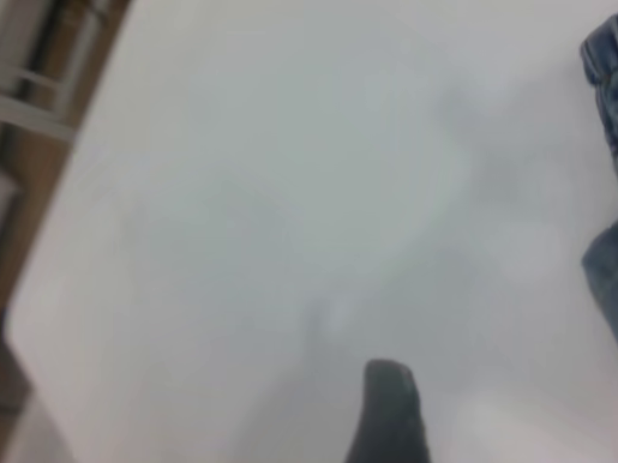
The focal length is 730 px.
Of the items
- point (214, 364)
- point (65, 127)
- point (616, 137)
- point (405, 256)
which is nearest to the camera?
point (616, 137)

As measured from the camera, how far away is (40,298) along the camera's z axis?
0.65m

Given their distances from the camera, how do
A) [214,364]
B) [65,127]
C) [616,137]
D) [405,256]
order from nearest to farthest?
[616,137] < [405,256] < [214,364] < [65,127]

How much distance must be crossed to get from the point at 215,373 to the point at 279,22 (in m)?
0.23

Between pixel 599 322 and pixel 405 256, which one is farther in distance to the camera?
pixel 405 256

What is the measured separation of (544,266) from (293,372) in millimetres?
154

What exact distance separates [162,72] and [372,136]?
0.25 meters

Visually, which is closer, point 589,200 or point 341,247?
point 589,200

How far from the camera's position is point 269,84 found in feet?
1.53

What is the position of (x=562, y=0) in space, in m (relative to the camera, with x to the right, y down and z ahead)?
(0.110, -0.101, 0.321)

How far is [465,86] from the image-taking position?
1.150 feet

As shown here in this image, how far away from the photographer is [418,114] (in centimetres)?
36.9

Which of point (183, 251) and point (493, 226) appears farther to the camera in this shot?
point (183, 251)

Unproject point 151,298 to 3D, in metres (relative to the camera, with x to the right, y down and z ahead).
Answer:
(-0.111, 0.047, 0.516)

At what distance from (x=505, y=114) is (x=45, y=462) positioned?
3.832 feet

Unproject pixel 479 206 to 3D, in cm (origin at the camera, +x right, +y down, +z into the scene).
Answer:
(7.7, -1.1, 33.1)

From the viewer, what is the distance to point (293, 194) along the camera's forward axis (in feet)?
1.40

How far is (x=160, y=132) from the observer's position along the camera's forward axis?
1.825 feet

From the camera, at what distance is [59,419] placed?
577 mm

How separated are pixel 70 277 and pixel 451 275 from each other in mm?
388

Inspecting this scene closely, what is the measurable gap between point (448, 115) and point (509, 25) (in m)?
0.05

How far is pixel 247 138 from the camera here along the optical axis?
0.47 meters

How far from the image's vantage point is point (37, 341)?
635mm
